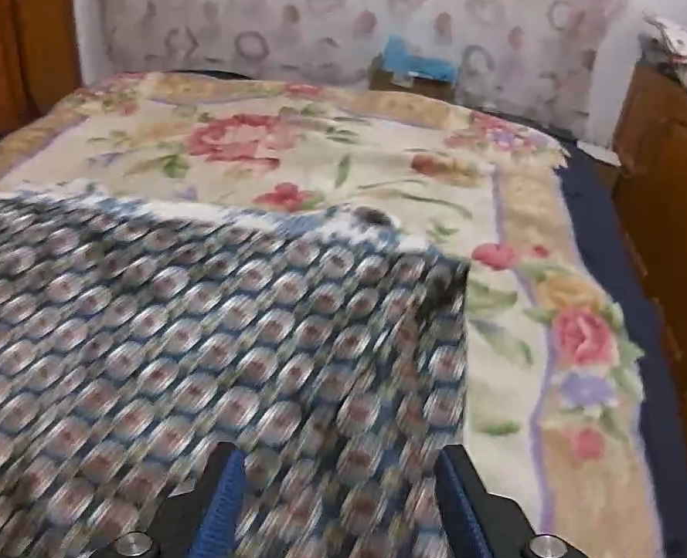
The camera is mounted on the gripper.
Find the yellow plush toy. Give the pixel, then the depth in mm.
not in this picture
Looking at this photo, would you say pixel <658, 159> is nearer to the camera than pixel <353, 0>? (yes/no)
yes
What's the 3D distance the bed at <352, 160> to pixel <256, 191> in mm?
224
Pixel <476, 321> is how far from the camera in mm?
614
